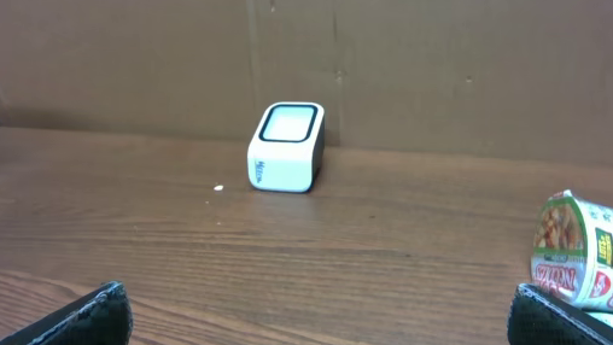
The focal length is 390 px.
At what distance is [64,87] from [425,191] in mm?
750

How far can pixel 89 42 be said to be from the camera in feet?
2.421

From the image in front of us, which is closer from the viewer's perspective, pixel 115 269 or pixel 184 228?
pixel 115 269

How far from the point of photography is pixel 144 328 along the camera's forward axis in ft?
1.105

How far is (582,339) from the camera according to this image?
6.8cm

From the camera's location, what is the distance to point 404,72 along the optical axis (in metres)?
0.565

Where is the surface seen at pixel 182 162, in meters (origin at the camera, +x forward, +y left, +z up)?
(0.642, 0.201, 0.017)

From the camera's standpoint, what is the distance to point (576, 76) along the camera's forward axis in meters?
0.493

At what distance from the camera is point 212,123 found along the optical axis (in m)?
0.724

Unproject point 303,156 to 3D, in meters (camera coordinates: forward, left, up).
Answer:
(0.503, 0.004, 0.021)

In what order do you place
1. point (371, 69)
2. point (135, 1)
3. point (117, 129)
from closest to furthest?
point (371, 69) → point (135, 1) → point (117, 129)

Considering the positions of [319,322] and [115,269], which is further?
[115,269]

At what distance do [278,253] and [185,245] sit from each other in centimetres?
10.7

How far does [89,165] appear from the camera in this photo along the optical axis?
0.655 meters

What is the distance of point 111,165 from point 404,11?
51.5 cm

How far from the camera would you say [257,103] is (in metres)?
0.672

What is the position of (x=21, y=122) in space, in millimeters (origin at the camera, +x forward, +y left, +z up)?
(909, 656, 116)

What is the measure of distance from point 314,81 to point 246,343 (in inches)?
16.48

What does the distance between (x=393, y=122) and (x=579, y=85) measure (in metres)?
0.250

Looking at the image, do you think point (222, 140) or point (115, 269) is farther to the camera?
point (222, 140)

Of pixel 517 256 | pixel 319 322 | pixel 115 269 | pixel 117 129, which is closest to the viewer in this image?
pixel 319 322

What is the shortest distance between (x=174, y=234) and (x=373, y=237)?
8.96 inches

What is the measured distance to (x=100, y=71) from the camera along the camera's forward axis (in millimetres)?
760
